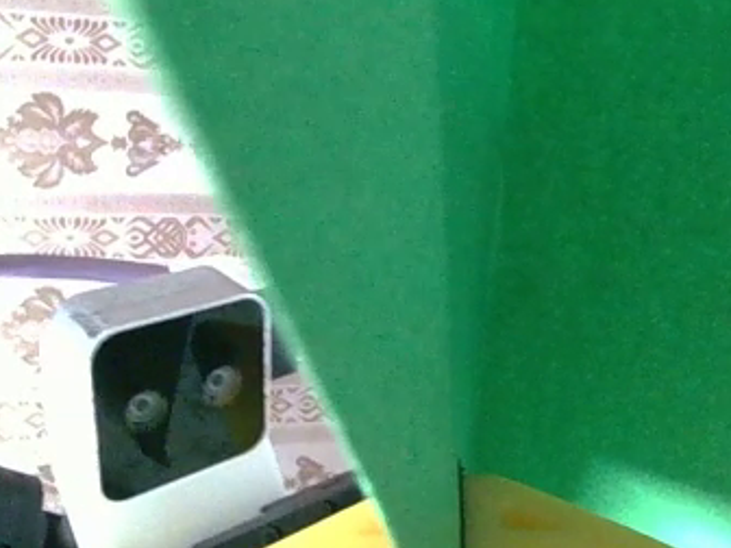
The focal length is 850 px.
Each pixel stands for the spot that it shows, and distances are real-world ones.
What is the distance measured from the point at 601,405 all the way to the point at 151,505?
0.422 ft

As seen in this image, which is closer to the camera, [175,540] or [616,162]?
[616,162]

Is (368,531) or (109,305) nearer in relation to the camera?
(368,531)

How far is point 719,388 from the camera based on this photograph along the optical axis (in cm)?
10.6

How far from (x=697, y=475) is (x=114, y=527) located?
140 millimetres

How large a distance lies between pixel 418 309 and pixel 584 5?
57 mm

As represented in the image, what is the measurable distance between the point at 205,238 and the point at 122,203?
0.213 feet

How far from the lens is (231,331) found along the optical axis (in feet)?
0.661

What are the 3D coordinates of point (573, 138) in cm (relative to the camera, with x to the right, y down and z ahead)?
(2.7, -1.7, 10.6)

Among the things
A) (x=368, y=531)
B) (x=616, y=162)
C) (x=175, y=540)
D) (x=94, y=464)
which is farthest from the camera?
(x=175, y=540)

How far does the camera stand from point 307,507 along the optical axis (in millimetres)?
219

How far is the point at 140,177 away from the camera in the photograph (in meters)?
0.636

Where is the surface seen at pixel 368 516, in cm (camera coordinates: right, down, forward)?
(0.0, 2.3, 8.2)

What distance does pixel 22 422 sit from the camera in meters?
0.666

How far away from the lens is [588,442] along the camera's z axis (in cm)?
11.3

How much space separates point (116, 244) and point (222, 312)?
18.66 inches

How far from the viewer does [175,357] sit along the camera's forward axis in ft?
0.641

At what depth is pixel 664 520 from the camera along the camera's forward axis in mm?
113

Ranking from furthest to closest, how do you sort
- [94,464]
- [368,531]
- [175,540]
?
[175,540] → [94,464] → [368,531]

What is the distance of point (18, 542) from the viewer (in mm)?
249

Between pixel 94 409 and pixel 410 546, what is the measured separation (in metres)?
0.133

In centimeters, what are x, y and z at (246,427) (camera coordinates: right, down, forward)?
(-2.8, 3.7, 21.4)
